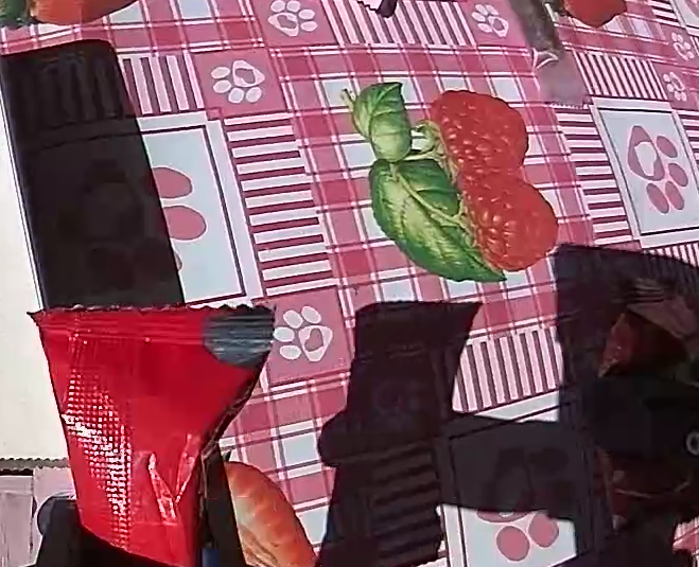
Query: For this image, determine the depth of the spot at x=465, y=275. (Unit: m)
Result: 0.243 m
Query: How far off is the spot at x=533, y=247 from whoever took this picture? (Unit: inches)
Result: 10.2 in
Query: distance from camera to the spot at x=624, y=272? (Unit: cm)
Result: 27.6 cm
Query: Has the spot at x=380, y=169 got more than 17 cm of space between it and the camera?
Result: yes
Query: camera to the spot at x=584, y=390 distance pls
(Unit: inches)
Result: 10.0 in
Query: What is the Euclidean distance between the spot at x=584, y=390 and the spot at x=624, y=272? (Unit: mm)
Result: 58 mm
